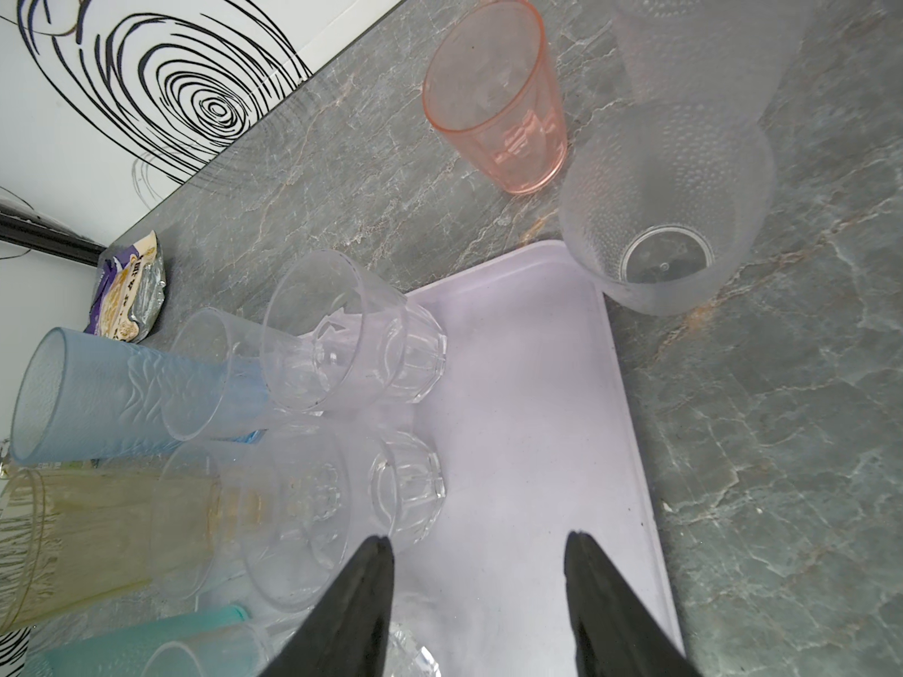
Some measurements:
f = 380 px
The side-to-side move that centers the gripper on the pale lavender rectangular plastic tray at pixel (x=524, y=417) is 3 cm to the right.
The forward offset of the pale lavender rectangular plastic tray at pixel (x=524, y=417) from the gripper's fingertips along the gripper's axis is 12 cm.
